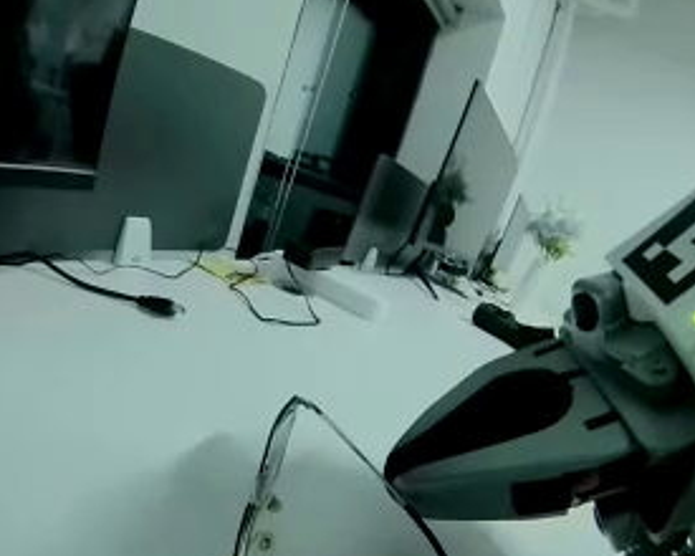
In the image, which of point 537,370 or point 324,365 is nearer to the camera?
point 537,370

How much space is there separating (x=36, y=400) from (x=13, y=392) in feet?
0.05

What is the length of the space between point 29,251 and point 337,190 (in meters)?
1.21

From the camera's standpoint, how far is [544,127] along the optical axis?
8.769ft

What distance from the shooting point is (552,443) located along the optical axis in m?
0.14

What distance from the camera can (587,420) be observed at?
14.5 cm

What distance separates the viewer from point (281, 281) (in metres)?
0.59

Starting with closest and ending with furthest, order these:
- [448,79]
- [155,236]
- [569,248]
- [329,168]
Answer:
[155,236]
[569,248]
[329,168]
[448,79]

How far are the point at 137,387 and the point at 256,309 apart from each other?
8.79 inches

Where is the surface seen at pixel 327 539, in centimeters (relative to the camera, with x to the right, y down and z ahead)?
(-0.4, 13.0, 16.4)

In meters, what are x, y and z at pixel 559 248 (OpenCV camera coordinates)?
(0.638, -0.108, 1.179)

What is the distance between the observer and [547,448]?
14.0cm

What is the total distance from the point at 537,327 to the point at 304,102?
38.51 inches

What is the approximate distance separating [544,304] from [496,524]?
250.5 cm

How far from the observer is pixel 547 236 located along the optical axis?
1183 millimetres

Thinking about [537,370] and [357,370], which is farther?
[357,370]

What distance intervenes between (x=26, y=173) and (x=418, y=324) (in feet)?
1.89

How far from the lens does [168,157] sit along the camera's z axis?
0.42 meters

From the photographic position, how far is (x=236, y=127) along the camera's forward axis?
1.630 ft

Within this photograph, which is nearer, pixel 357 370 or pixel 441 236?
pixel 357 370

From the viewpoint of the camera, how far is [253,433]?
22.0 centimetres

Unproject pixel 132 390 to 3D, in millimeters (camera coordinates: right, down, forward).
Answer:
(-136, 68, 209)

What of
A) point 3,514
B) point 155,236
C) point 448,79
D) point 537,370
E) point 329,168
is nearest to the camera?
point 3,514
